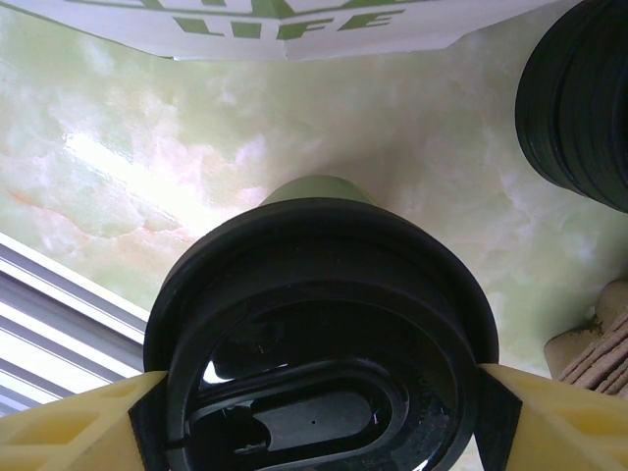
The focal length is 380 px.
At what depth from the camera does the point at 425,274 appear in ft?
0.28

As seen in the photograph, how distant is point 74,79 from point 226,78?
71mm

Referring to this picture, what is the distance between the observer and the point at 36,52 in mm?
171

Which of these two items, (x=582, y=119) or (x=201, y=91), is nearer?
(x=582, y=119)

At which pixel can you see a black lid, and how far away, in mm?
(324, 324), 77 mm

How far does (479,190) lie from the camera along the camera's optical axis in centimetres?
19.2

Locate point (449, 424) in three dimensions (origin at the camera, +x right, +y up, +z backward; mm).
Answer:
(30, -43, -87)

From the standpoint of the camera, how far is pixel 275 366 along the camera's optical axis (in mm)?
79

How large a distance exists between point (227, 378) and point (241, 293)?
21mm

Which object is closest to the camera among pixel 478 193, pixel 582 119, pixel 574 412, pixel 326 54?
pixel 574 412

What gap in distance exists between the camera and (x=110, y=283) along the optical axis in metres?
0.21

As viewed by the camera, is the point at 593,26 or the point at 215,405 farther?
the point at 593,26

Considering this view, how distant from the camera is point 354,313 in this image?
3.02 inches

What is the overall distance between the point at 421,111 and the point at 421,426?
5.52 inches

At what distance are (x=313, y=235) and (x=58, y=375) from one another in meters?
0.24

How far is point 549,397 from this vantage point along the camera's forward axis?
0.07 metres

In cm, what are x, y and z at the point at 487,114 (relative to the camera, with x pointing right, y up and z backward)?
(8.1, 5.8, -17.9)

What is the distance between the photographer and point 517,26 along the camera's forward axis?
16.6 centimetres
